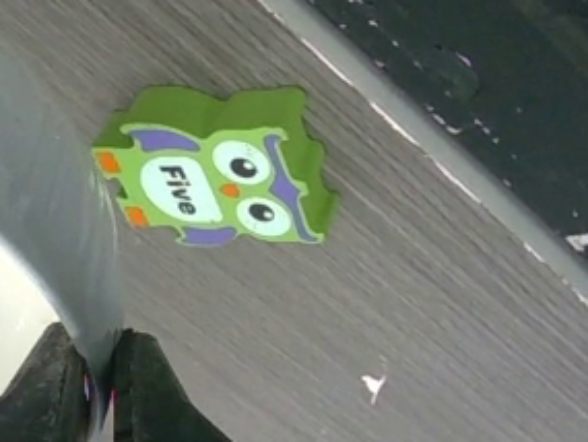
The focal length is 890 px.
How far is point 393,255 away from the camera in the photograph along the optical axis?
0.31 m

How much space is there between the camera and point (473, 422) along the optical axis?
0.37m

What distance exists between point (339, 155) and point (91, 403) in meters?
0.19

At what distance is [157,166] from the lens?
0.28m

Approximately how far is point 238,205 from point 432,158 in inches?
2.31

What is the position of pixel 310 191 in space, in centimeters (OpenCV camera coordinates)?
(0.4, -0.9, 27.5)

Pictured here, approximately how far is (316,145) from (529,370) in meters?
0.12

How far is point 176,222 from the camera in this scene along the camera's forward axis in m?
0.29

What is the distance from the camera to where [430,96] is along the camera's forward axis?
0.828 feet

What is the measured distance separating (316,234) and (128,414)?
0.19 m

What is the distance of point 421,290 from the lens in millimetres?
317

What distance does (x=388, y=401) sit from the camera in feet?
1.23

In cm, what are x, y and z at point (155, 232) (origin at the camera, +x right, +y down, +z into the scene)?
(-5.3, 0.4, 33.6)

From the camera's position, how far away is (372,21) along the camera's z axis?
24.0cm

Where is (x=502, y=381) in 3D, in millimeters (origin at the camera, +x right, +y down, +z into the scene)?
(73, 58, 343)

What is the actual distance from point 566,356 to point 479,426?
0.200 ft

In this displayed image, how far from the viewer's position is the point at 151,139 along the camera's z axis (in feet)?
0.88
